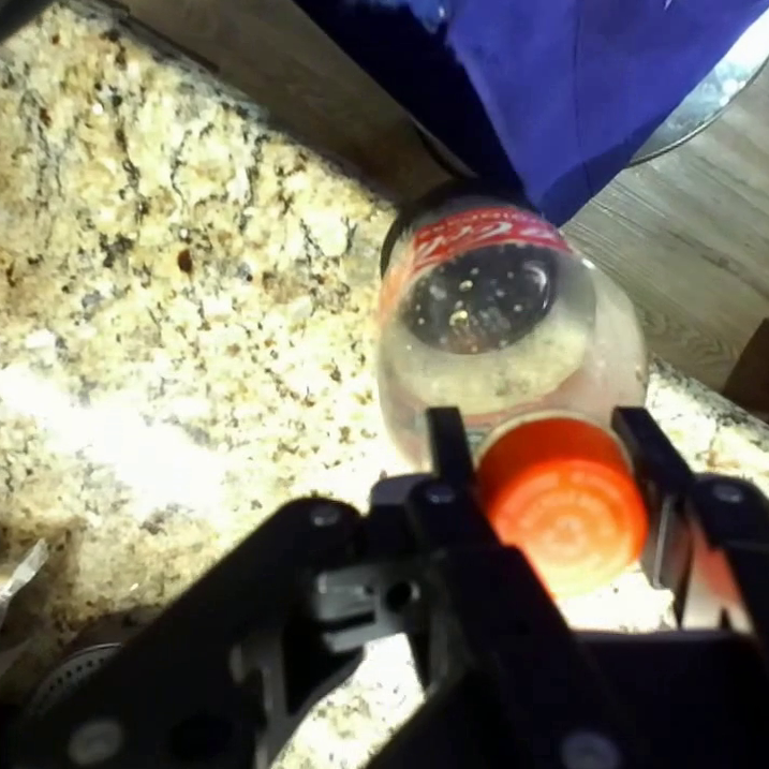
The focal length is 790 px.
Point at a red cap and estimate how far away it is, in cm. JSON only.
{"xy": [555, 481], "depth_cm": 13.9}
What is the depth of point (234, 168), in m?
0.348
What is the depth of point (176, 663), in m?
0.090
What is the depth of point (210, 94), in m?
0.343
